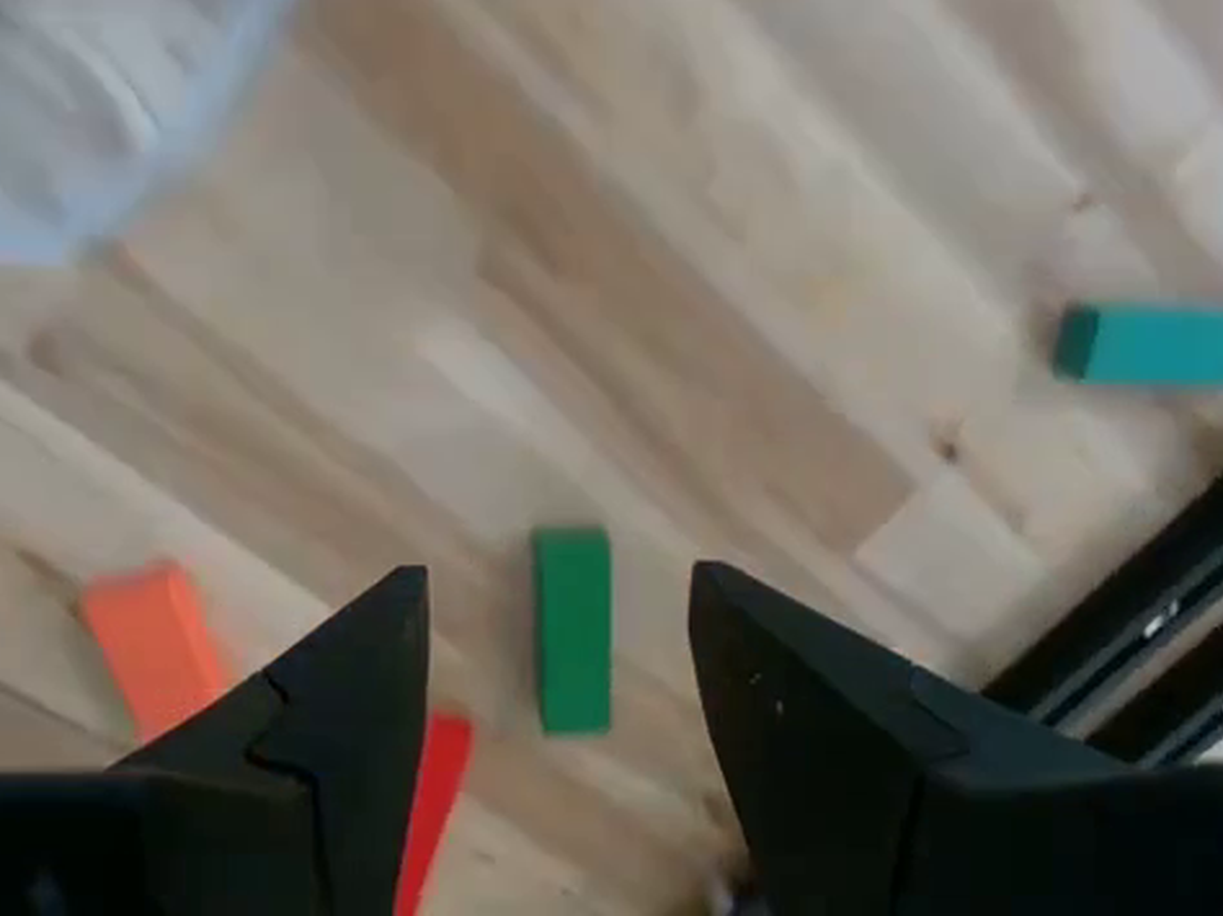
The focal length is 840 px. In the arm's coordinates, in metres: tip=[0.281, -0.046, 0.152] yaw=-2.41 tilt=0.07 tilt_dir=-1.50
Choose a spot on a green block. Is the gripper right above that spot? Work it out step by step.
Green block: pixel (568, 550)
Spot straight below the gripper: (502, 354)
Offset right in the picture ≈ 0.022 m
Offset up in the picture ≈ -0.065 m
Picture right, in the arm's axes = (cos(yaw), sin(yaw)) = (cos(-2.41), sin(-2.41)) = (-0.744, -0.668)
Picture up, in the arm's axes = (-sin(yaw), cos(yaw)) = (0.668, -0.744)
Move = offset right × picture right + offset up × picture up = 0.022 × (-0.744, -0.668) + (-0.065) × (0.668, -0.744) = (-0.060, 0.034) m
Goal = tip + move = (0.281, -0.046) + (-0.060, 0.034) = (0.221, -0.012) m
Distance to move = √((-0.060)² + 0.034²) = 0.069 m
Lined up (within 0.02 m)? 0.069 ≥ 0.02, so no
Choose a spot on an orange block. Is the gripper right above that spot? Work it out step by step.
Orange block: pixel (145, 620)
Spot straight below the gripper: (502, 354)
Offset right in the picture ≈ -0.115 m
Offset up in the picture ≈ -0.080 m
Picture right, in the arm's axes = (cos(yaw), sin(yaw)) = (cos(-2.41), sin(-2.41)) = (-0.744, -0.668)
Picture up, in the arm's axes = (-sin(yaw), cos(yaw)) = (0.668, -0.744)
Move = offset right × picture right + offset up × picture up = -0.115 × (-0.744, -0.668) + (-0.080) × (0.668, -0.744) = (0.032, 0.136) m
Goal = tip + move = (0.281, -0.046) + (0.032, 0.136) = (0.313, 0.090) m
Distance to move = √(0.032² + 0.136²) = 0.140 m
Lined up (within 0.02 m)? 0.140 ≥ 0.02, so no
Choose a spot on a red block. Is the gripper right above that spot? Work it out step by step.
Red block: pixel (450, 736)
Spot straight below the gripper: (502, 354)
Offset right in the picture ≈ -0.019 m
Offset up in the picture ≈ -0.138 m
Picture right, in the arm's axes = (cos(yaw), sin(yaw)) = (cos(-2.41), sin(-2.41)) = (-0.744, -0.668)
Picture up, in the arm's axes = (-sin(yaw), cos(yaw)) = (0.668, -0.744)
Move = offset right × picture right + offset up × picture up = -0.019 × (-0.744, -0.668) + (-0.138) × (0.668, -0.744) = (-0.078, 0.115) m
Goal = tip + move = (0.281, -0.046) + (-0.078, 0.115) = (0.203, 0.069) m
Distance to move = √((-0.078)² + 0.115²) = 0.139 m
Lined up (within 0.02 m)? 0.139 ≥ 0.02, so no
